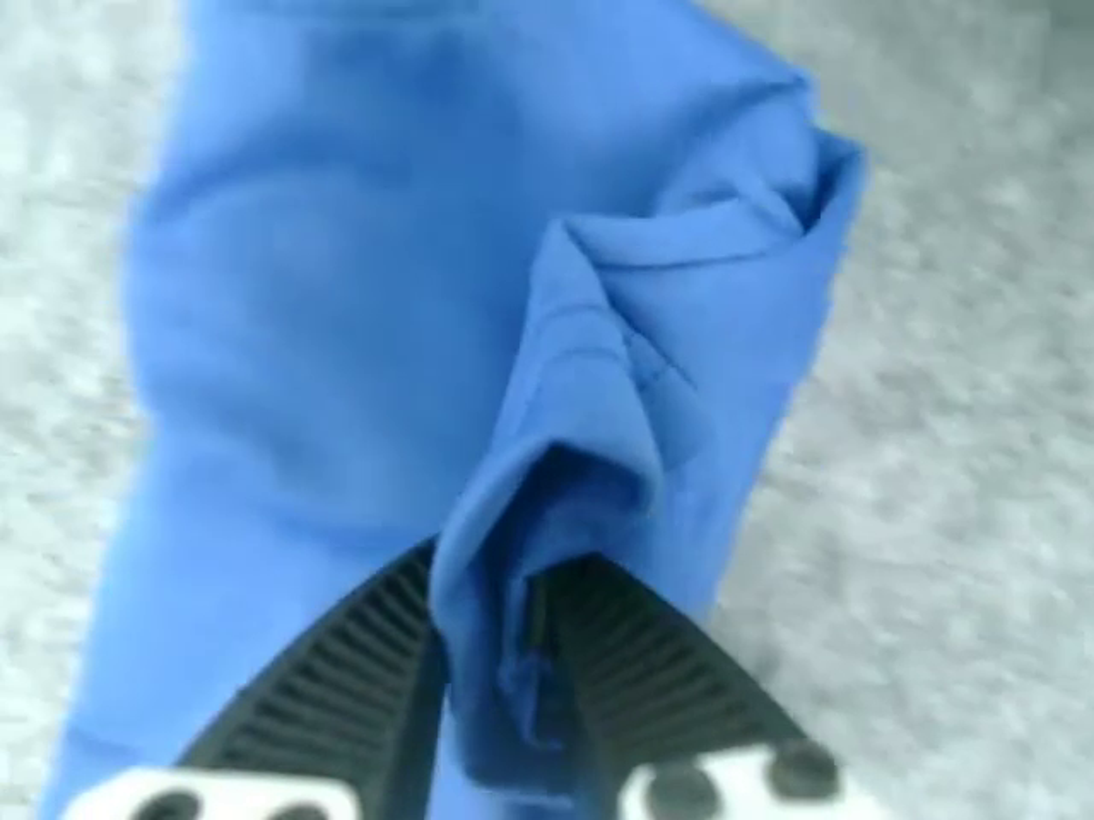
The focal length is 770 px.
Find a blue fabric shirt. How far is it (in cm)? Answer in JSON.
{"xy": [481, 265], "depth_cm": 14.1}
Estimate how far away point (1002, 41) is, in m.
0.137
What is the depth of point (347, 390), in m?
0.146
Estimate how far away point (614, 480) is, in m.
0.131
